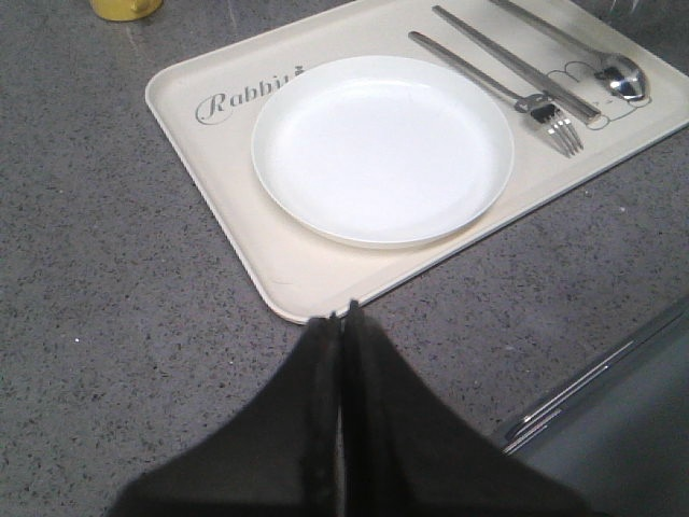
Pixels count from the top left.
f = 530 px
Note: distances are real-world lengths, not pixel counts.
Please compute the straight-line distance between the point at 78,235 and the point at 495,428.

0.284 m

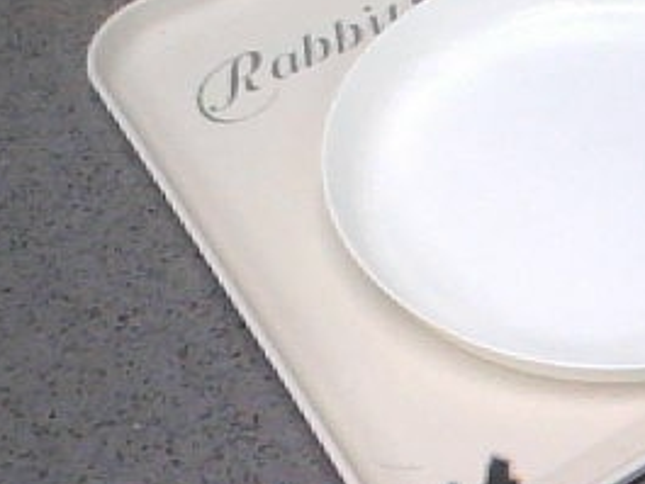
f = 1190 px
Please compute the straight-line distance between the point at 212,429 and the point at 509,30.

0.181 m

